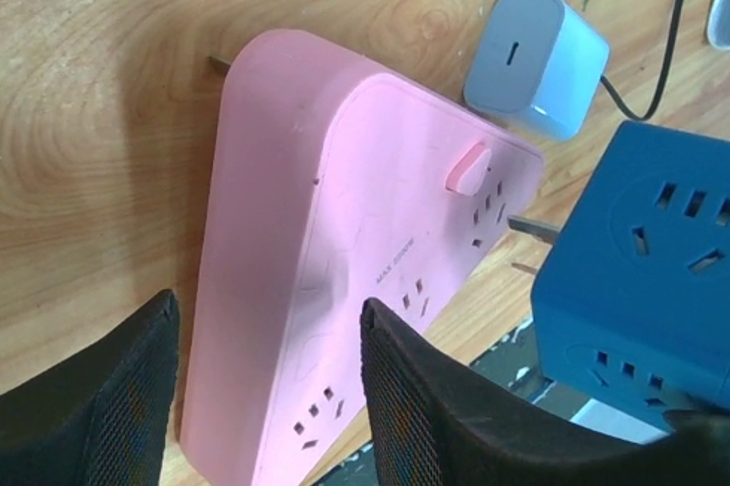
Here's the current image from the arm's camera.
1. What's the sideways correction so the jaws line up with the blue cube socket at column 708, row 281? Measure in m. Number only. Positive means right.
+0.097
